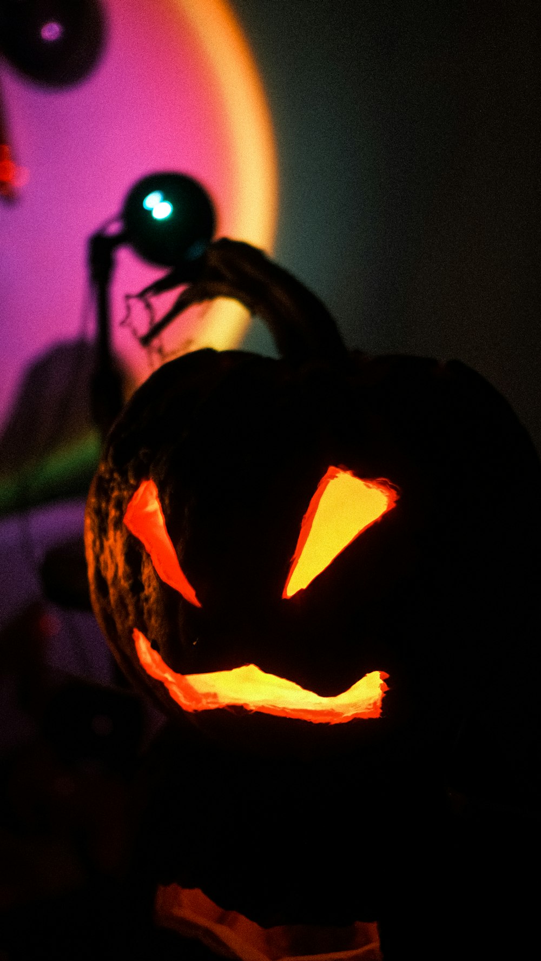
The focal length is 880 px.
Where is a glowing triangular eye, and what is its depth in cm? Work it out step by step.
Location: (335, 522)
Opposite edges: (282, 595), (369, 481)
Span in pixels = √((369 − 282)² + (595 − 481)²) = 143 px
True span ≈ 6.6 cm
Distance from the camera = focal length × true span / span in pixels = 880 × 6.6 / 143 = 40.6 cm
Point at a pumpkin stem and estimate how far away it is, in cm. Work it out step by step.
Location: (263, 301)
Opposite edges: (200, 270), (348, 355)
Span in pixels = √((348 − 200)² + (355 − 270)²) = 171 px
True span ≈ 9.0 cm
Distance from the camera = focal length × true span / span in pixels = 880 × 9.0 / 171 = 46.3 cm
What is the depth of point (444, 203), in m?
0.547
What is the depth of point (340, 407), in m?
0.407
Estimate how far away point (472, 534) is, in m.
0.398
